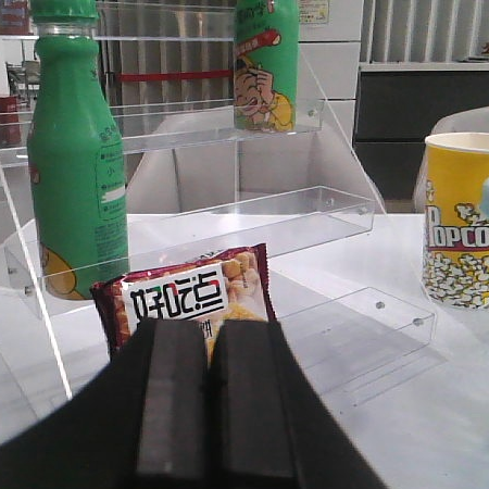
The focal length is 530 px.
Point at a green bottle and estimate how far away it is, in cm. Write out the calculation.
Pixel: (75, 164)
Opposite edges: (27, 151), (123, 145)
Size in the image = √((123 - 27)² + (151 - 145)²) = 96 px
Real size ≈ 6.4 cm
Depth = focal length · real size / size in the image = 530 · 6.4 / 96 = 35.3 cm
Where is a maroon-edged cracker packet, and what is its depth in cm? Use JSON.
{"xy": [189, 299], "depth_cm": 37.3}
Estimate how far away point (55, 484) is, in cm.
6.2
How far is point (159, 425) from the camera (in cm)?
7.8
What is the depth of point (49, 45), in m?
0.339
